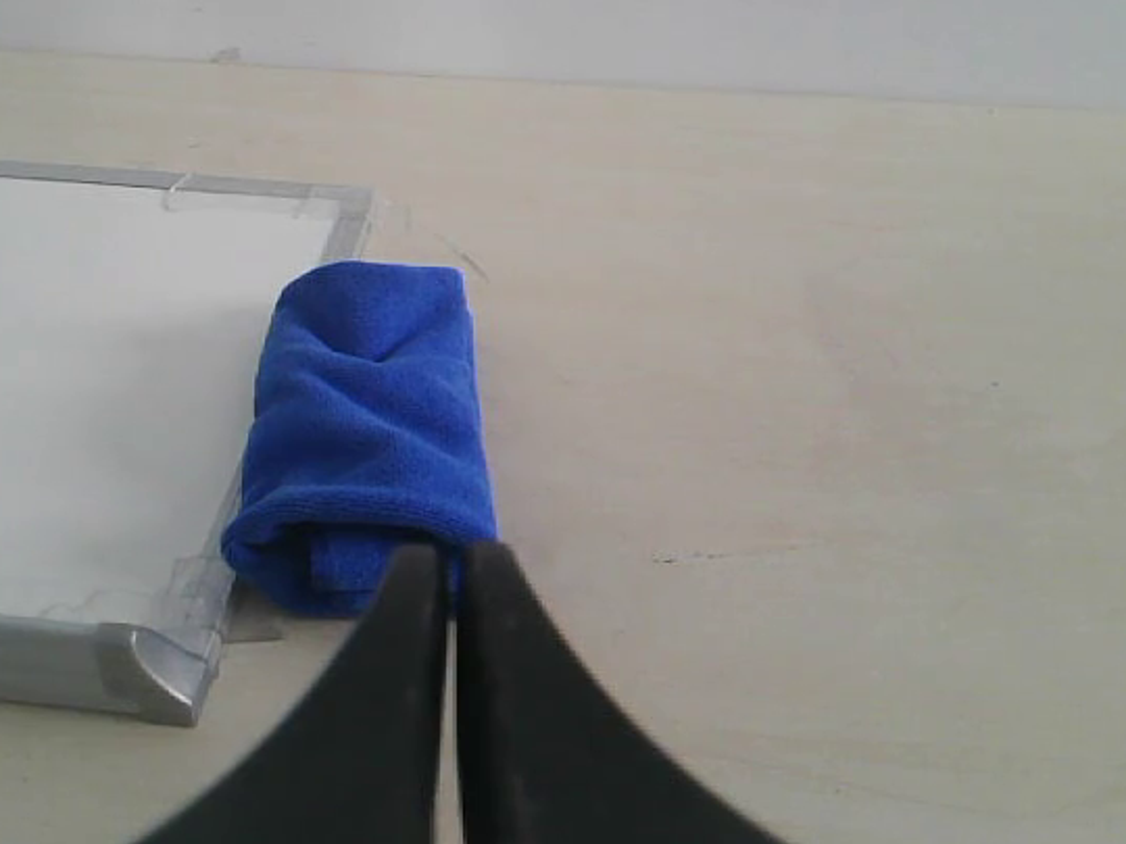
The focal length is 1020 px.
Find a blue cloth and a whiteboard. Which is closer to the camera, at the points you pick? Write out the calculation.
Blue cloth: pixel (365, 461), depth ≈ 30.3 cm
Whiteboard: pixel (32, 340), depth ≈ 43.2 cm
Compare the depths: 30.3 < 43.2
Closer to the camera: blue cloth
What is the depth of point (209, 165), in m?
0.560
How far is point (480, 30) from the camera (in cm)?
64.3
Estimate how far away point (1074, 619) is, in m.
0.323
